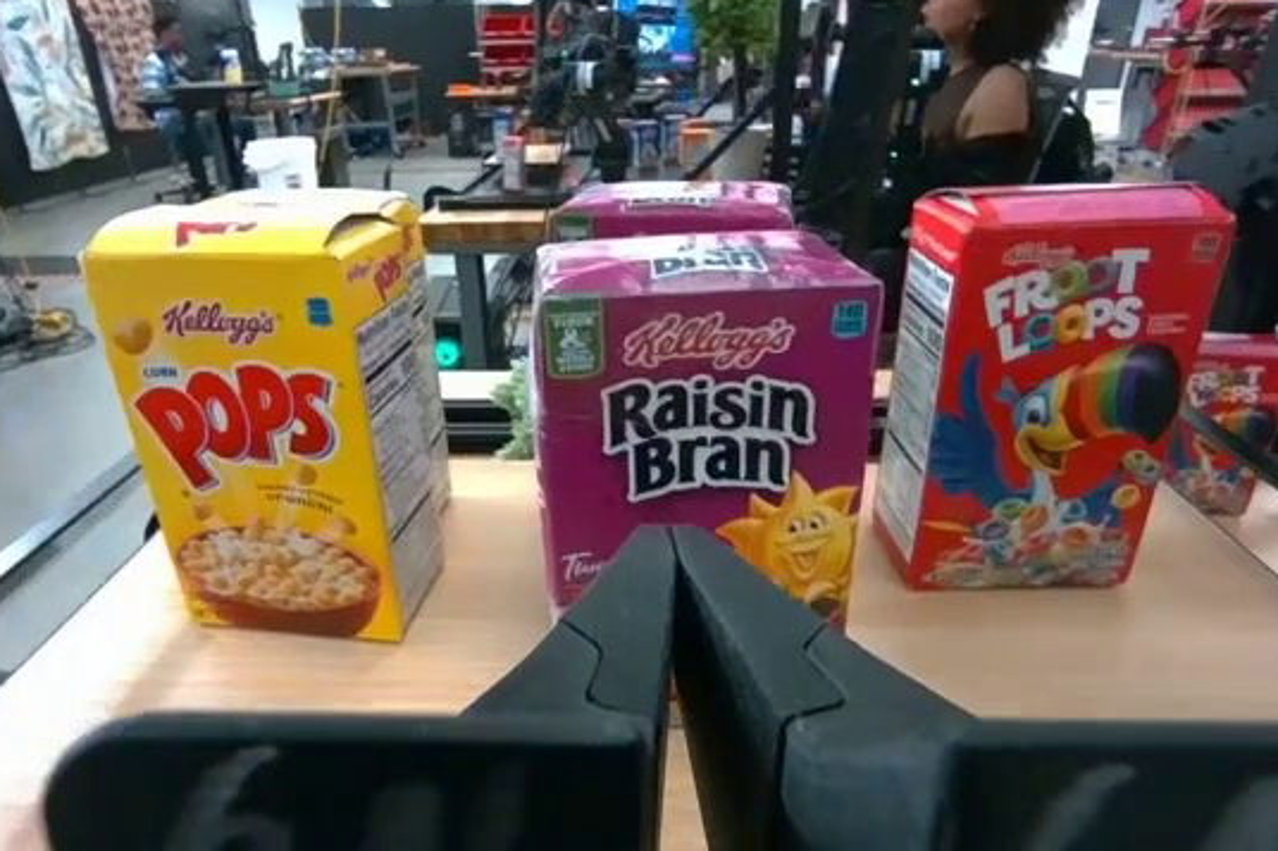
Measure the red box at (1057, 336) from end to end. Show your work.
Real span ≈ 12.6 cm
Edge pixels: (1024, 585), (1077, 188)
Span in pixels = √((1077 − 1024)² + (585 − 188)²) = 401 px
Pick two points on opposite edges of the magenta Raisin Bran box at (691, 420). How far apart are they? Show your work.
Real span ≈ 7.3 cm
Edge pixels: (535, 415), (869, 427)
Span in pixels = √((869 − 535)² + (427 − 415)²) = 334 px
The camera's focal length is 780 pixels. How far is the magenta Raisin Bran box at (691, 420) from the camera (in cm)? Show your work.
Distance = focal length × real span / span in pixels = 780 × 7.3 / 334 = 17.0 cm
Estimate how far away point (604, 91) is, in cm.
158.3
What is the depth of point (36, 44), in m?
4.326
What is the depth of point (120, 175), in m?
5.318
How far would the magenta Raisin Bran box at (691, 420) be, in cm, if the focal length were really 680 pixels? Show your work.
Distance = focal length × real span / span in pixels = 680 × 7.3 / 334 = 14.9 cm
